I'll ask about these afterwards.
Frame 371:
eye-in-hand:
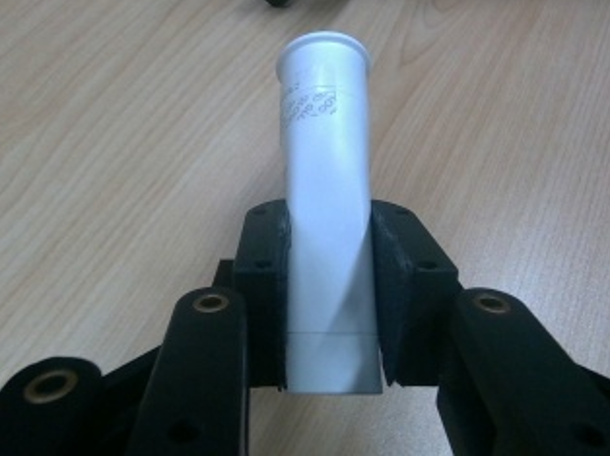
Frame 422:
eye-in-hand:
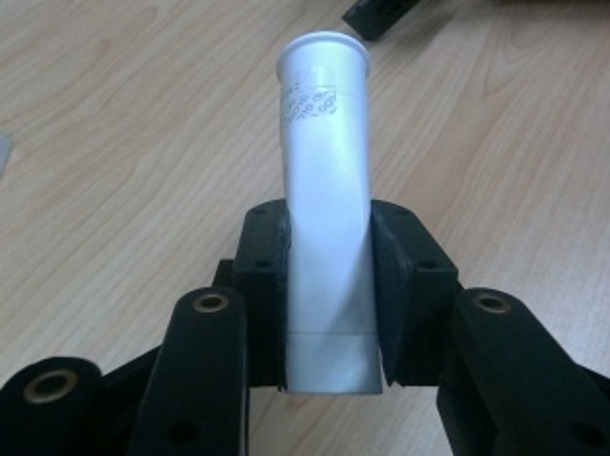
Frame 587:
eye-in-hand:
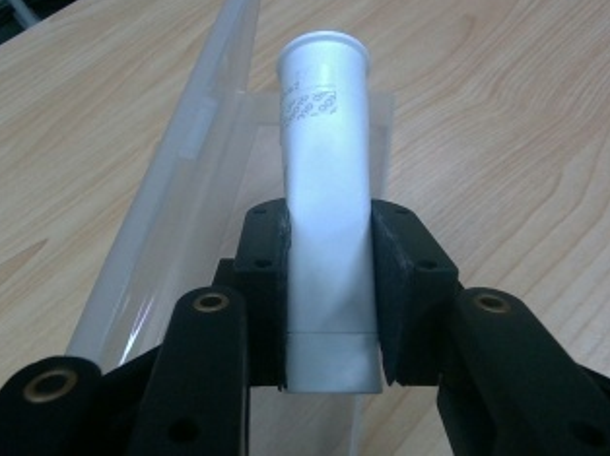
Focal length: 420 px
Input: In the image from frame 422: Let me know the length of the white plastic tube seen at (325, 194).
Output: close to 8.5 cm
